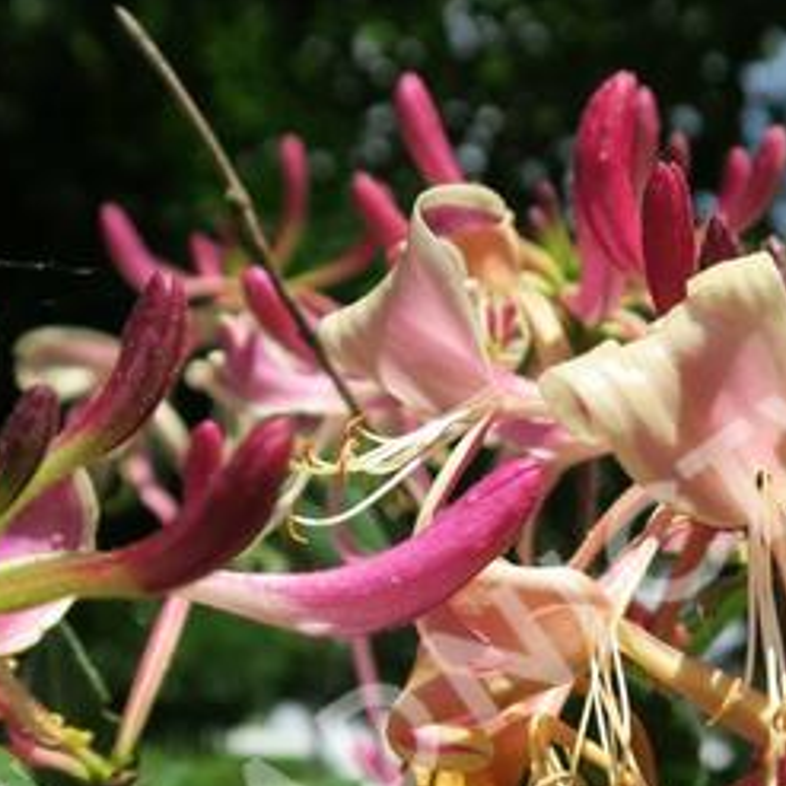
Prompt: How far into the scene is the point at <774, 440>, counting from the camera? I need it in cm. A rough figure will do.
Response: I'd estimate 16 centimeters.

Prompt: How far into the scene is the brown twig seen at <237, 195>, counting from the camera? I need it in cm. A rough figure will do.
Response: I'd estimate 21 centimeters.

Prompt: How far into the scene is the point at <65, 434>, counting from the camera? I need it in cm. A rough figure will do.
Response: I'd estimate 16 centimeters.

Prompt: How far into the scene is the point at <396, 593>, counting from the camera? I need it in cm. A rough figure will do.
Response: I'd estimate 16 centimeters.

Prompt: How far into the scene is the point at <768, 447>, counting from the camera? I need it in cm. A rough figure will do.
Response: I'd estimate 16 centimeters.

